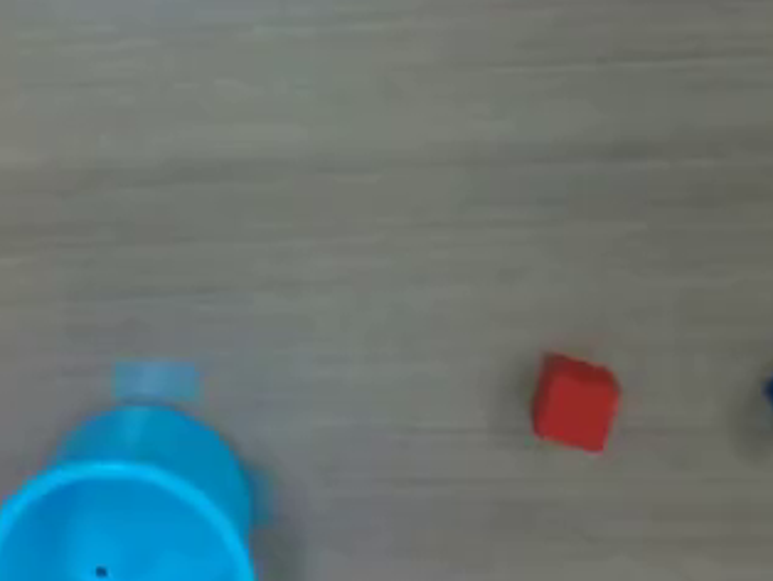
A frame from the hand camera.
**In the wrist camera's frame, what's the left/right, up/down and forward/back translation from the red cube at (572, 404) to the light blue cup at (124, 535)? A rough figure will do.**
0.17 meters left, 0.06 meters down and 0.05 meters forward

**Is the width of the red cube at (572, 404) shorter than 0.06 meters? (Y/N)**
Y

